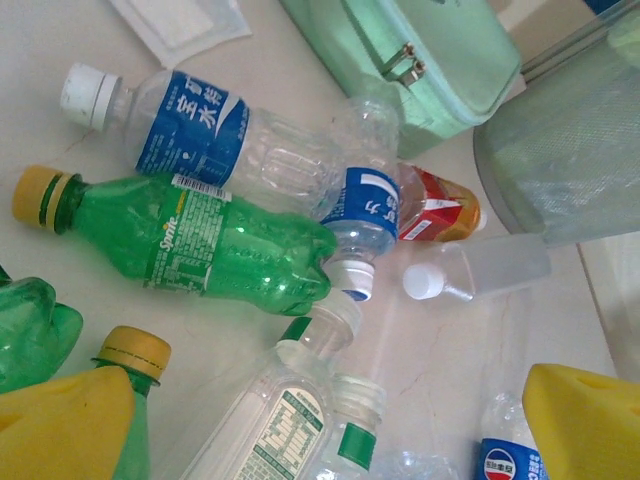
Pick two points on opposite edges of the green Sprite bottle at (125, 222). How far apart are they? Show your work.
Actual span: about 15.1 cm
Edge pixels: (14, 199), (320, 264)
Span in the image = sqrt((320 - 14)^2 + (264 - 199)^2) = 313 px
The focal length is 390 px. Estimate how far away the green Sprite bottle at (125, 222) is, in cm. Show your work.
Distance = focal length * actual span / span in the image = 390 * 15.1 / 313 = 18.8 cm
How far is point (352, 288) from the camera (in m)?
0.263
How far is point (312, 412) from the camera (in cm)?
20.0
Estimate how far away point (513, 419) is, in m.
0.399
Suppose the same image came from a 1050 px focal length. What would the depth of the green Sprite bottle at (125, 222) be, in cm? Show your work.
Distance = focal length * actual span / span in the image = 1050 * 15.1 / 313 = 50.7 cm
